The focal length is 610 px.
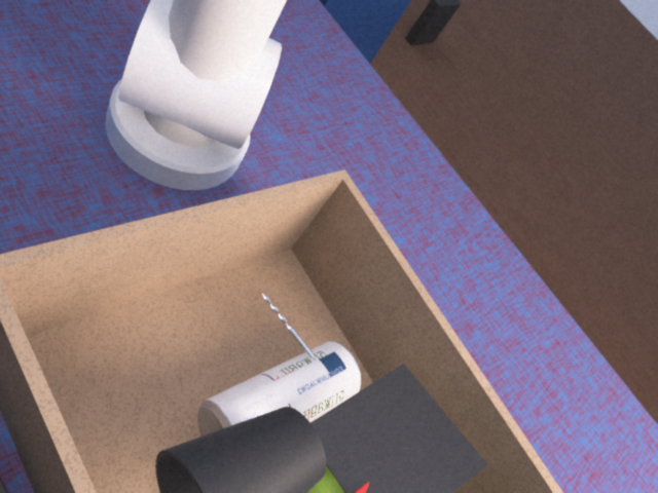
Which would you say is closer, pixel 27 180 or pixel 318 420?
pixel 318 420

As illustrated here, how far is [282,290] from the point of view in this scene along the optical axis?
1.925 feet

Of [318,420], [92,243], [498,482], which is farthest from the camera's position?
[498,482]

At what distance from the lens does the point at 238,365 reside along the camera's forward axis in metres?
0.52

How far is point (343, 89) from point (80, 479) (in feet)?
2.01

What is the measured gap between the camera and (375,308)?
546mm

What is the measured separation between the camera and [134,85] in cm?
51.9

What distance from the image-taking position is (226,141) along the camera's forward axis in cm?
56.6

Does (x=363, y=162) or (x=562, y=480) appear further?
(x=363, y=162)

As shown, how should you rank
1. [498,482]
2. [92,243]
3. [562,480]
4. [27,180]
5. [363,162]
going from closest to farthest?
[92,243]
[498,482]
[27,180]
[562,480]
[363,162]

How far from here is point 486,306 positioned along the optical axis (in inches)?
27.88

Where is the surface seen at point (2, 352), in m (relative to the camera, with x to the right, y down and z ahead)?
(-0.196, 0.064, 0.364)

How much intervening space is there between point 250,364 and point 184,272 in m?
0.10

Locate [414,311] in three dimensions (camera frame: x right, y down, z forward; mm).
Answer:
(72, 55, 510)

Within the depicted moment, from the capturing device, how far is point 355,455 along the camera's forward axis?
0.43 meters

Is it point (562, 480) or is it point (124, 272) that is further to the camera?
point (562, 480)

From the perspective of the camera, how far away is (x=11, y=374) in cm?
36.0

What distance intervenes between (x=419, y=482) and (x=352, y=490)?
0.05 m

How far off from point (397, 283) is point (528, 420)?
0.25m

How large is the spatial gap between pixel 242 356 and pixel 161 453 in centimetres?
16.8

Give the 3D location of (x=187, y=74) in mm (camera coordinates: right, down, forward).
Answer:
(-120, -146, 515)

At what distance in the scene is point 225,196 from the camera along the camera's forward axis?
62.2 cm

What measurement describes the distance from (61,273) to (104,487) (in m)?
0.15
